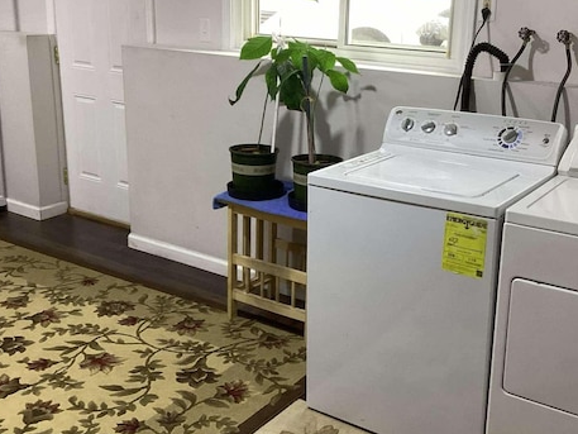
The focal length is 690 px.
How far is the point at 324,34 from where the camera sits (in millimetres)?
3145

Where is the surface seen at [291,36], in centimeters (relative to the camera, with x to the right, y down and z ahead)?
(1, -86, 326)

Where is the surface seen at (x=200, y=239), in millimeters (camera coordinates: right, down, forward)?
(-447, 114, 3553)

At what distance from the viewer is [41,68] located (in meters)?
4.13

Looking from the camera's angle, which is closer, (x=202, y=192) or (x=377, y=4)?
(x=377, y=4)

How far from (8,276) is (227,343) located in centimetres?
131

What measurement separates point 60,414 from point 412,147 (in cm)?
151

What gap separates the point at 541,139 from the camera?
223 cm

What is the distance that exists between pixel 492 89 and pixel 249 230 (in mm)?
1191

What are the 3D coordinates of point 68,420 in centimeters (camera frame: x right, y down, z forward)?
(-72, 67, 236)

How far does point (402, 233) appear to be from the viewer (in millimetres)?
2003

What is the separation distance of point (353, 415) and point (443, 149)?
0.96 metres

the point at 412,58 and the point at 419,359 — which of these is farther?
the point at 412,58

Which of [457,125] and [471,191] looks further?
[457,125]

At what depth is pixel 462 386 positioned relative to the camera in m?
2.02

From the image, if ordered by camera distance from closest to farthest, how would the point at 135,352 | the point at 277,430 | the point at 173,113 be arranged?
1. the point at 277,430
2. the point at 135,352
3. the point at 173,113

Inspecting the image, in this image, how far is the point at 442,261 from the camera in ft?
6.38

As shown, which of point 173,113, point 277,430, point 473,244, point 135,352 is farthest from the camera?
point 173,113

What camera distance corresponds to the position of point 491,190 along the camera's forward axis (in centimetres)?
198

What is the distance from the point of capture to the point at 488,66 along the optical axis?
2.59 metres

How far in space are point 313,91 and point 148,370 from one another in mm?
1300

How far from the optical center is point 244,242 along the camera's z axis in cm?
308

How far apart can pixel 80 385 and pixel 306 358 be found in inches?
32.2
